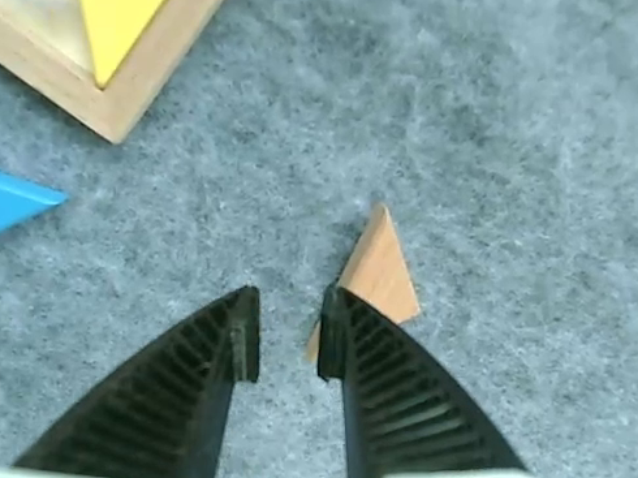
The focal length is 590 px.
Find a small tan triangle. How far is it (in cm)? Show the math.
Position in the image: (376, 275)
Endpoints: (340, 279), (402, 259)
Size in pixels = √((402 - 340)² + (279 - 259)²) = 65 px
Actual size ≈ 1.8 cm
Distance = focal length · actual size / size in pixels = 590 · 1.8 / 65 = 16.3 cm
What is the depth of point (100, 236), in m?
0.17
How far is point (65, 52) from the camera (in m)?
0.14
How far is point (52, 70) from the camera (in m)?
0.14
